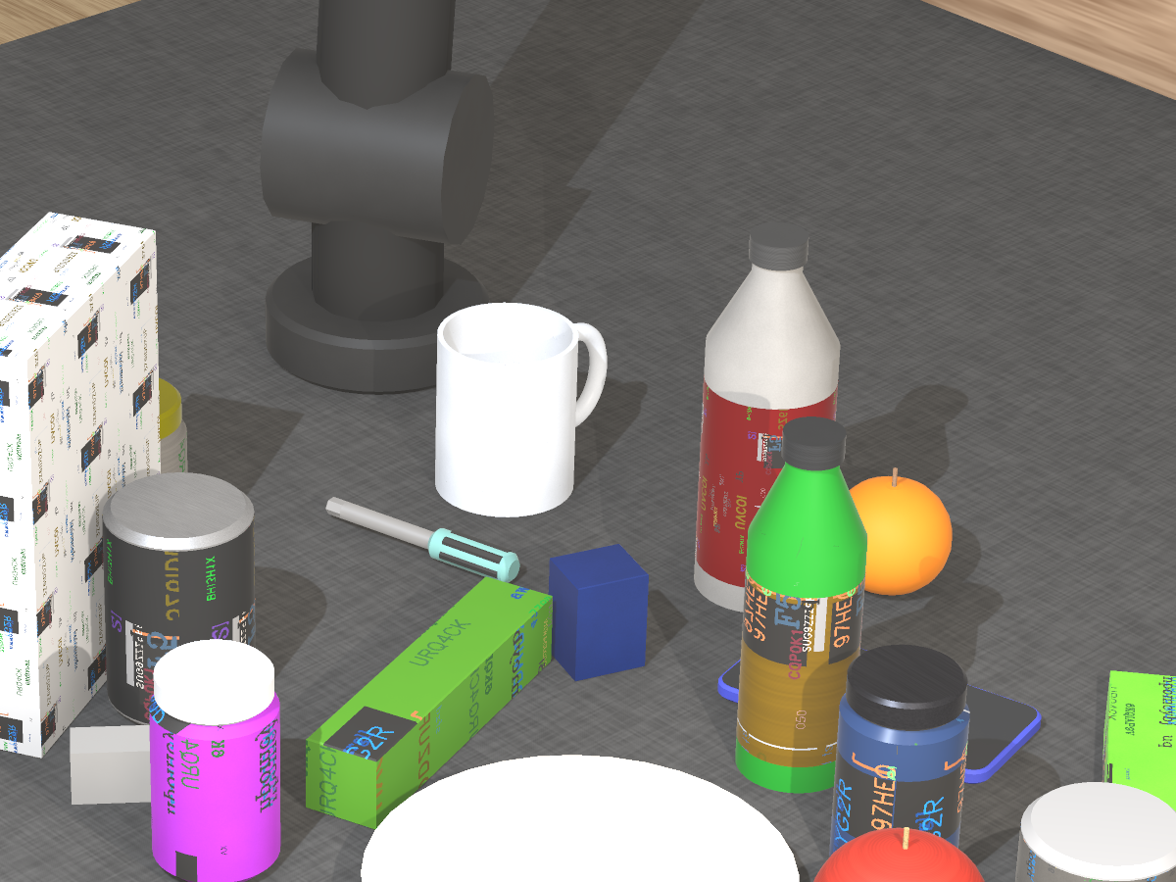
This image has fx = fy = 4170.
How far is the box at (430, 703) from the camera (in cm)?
206.6
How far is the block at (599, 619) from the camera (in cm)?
210.1
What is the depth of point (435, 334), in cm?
237.5
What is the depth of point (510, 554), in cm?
219.1
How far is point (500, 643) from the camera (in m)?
2.068
